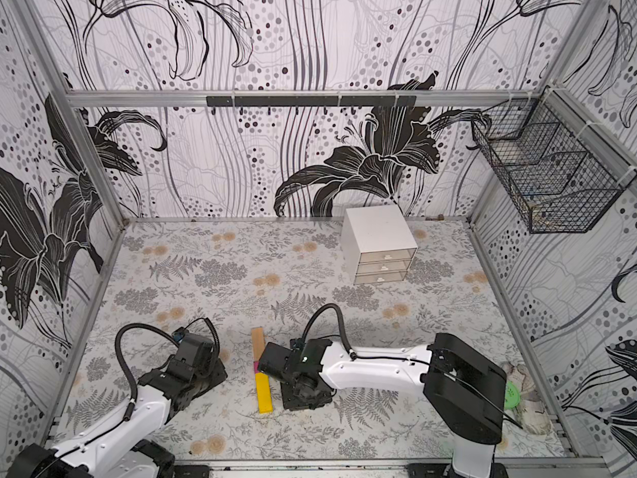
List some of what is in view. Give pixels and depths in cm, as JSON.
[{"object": "white drawer cabinet", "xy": [379, 244], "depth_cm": 98.1}]
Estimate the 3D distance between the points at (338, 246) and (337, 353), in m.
0.602
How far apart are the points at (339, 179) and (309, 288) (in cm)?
35.4
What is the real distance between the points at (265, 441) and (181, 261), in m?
0.570
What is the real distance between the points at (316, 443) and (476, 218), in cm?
89.6
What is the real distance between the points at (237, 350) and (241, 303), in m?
0.137
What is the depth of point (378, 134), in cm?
104.4
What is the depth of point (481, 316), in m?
1.004
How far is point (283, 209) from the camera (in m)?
1.247
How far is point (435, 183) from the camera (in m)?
1.177
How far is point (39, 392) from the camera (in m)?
0.874
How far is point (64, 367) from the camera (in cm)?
97.3
